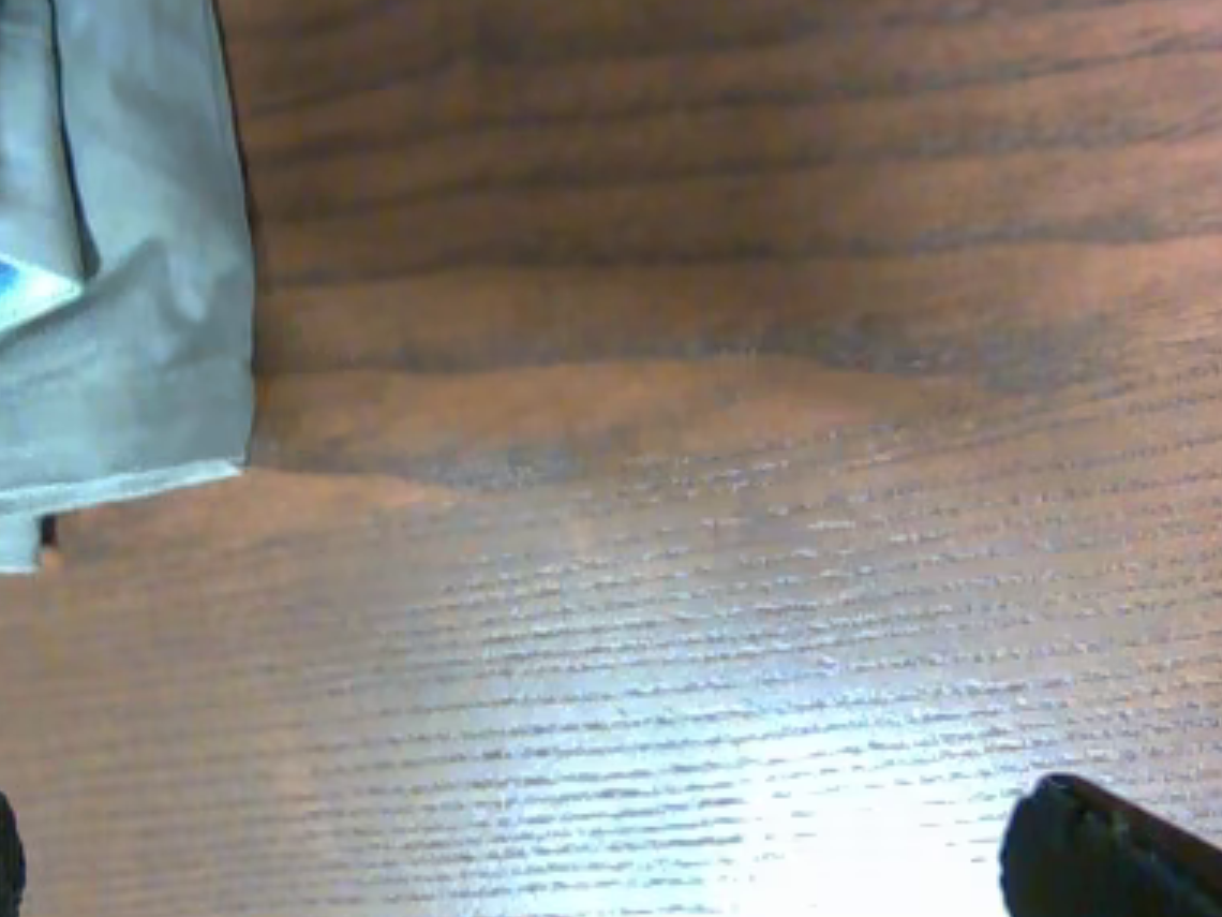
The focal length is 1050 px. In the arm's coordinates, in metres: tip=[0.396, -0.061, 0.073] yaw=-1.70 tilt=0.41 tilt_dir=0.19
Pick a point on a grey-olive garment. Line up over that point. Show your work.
Grey-olive garment: at (91, 413)
Where the gripper would land: (576, 630)
Error right in the picture ~ -0.077 m
Error up in the picture ~ 0.035 m
Picture right, in the arm's axes = (cos(yaw), sin(yaw)) = (cos(-1.70), sin(-1.70)) = (-0.129, -0.992)
Picture up, in the arm's axes = (-sin(yaw), cos(yaw)) = (0.992, -0.129)
Move = error right * picture right + error up * picture up = -0.077 * (-0.129, -0.992) + 0.035 * (0.992, -0.129) = (0.045, 0.072) m
New position = tip + move = (0.396, -0.061) + (0.045, 0.072) = (0.441, 0.011) m
Distance to move = sqrt(0.045**2 + 0.072**2) = 0.085 m
Lined up already (within 0.02 m)? 0.085 >= 0.02, so no
